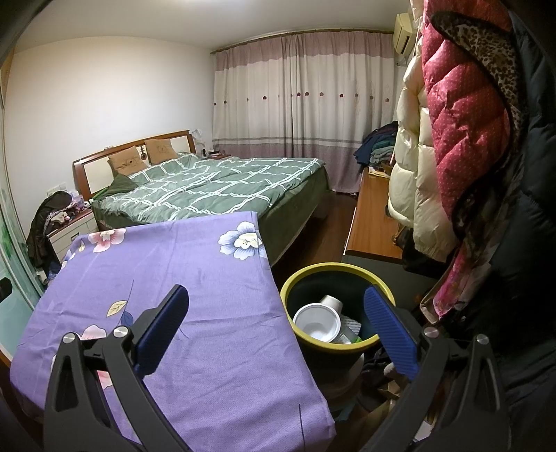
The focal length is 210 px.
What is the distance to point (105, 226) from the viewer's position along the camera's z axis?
59.06 inches

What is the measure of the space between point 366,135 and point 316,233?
1.64 m

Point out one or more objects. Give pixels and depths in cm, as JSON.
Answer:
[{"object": "white bowl", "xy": [318, 322], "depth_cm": 40.3}, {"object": "white cup", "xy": [332, 301], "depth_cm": 44.6}, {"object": "wooden cabinet", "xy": [372, 223], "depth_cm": 92.2}]

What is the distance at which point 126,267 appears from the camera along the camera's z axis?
0.41m

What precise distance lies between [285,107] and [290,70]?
59.9cm

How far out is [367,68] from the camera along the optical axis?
210.2cm

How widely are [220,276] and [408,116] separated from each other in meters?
0.50

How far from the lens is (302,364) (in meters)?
0.23

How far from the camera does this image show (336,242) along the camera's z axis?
1904 millimetres

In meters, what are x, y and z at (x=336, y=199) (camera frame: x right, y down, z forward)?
(0.839, -0.385, 2.821)

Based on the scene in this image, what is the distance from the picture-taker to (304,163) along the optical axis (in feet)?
6.76

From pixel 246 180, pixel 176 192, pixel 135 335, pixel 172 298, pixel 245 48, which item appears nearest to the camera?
pixel 135 335

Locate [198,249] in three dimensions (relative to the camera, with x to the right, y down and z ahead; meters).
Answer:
(-0.177, 0.050, 0.472)

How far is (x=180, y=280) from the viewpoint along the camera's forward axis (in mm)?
375

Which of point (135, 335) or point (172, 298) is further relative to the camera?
point (172, 298)

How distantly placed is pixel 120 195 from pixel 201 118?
2157 millimetres

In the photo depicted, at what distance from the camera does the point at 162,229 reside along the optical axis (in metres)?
0.53

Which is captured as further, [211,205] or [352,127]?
[352,127]
